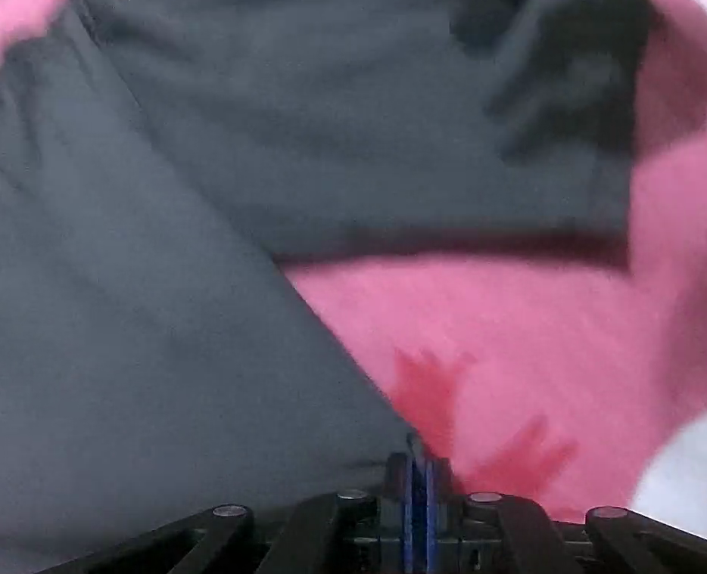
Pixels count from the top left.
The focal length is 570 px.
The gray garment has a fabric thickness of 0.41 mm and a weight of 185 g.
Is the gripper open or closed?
Closed
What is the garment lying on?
A pink fabric surface
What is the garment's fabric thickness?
The garment's fabric thickness is 0.41 mm.
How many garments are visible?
There is one garment.
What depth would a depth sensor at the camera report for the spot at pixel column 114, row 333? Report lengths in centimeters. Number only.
22.6
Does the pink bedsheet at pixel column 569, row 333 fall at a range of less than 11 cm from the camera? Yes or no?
No.
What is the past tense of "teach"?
Taught
